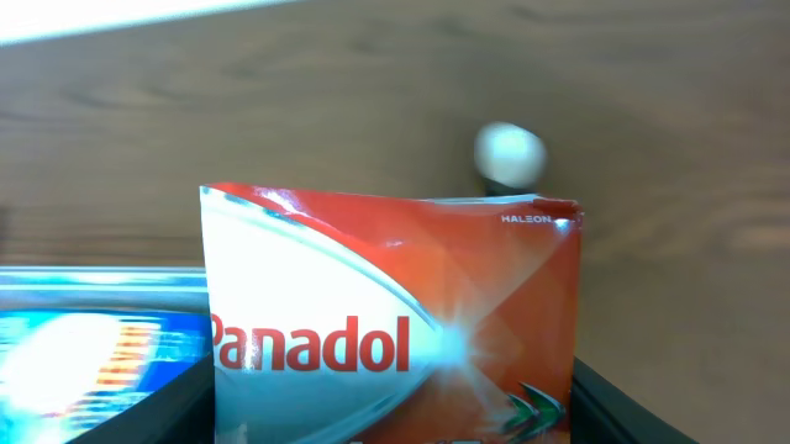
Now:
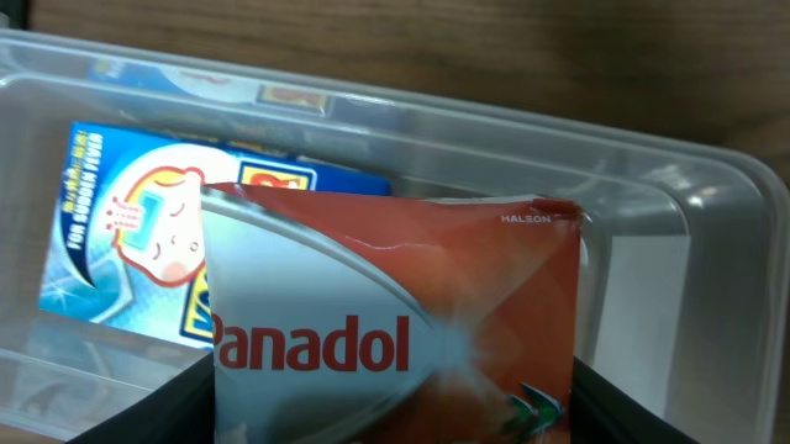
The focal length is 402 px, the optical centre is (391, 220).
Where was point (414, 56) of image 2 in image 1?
hidden
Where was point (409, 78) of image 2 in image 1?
hidden
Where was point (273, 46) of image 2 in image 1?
[162, 243]
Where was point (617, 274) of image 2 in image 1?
hidden
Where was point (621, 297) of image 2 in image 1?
hidden
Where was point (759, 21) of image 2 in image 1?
[452, 181]
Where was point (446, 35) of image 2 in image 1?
hidden
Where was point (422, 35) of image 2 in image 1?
hidden
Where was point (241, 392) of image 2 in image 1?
on the gripper
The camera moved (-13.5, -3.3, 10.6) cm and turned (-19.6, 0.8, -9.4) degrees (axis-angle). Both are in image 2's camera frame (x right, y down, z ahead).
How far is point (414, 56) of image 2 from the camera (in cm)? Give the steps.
Same point in image 1: hidden, so can't triangulate
Estimated depth ≈ 22.7 cm
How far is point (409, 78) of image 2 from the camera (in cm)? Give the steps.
Same point in image 1: hidden, so can't triangulate
Estimated depth ≈ 22.6 cm
